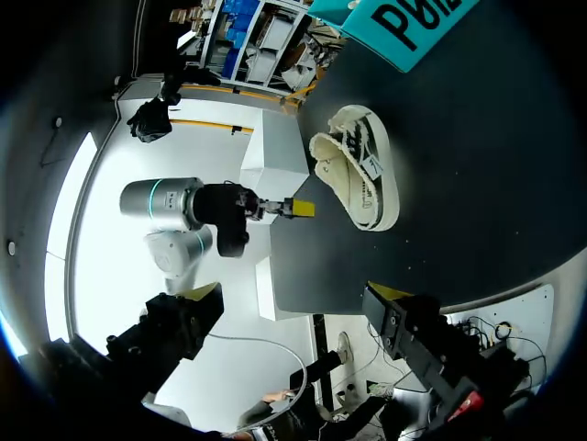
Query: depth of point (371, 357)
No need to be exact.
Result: 1.07 m
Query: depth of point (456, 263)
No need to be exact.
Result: 0.18 m
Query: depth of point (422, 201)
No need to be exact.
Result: 0.24 m
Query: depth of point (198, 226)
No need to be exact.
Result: 0.31 m
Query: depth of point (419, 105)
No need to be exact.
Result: 0.23 m
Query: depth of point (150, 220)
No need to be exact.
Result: 0.28 m
